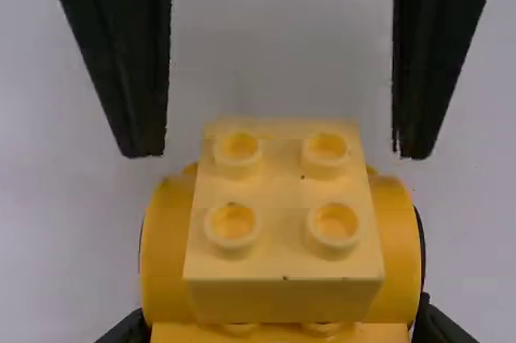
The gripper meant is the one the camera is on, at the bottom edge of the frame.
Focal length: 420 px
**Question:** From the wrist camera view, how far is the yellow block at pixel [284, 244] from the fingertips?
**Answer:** 1.3 inches

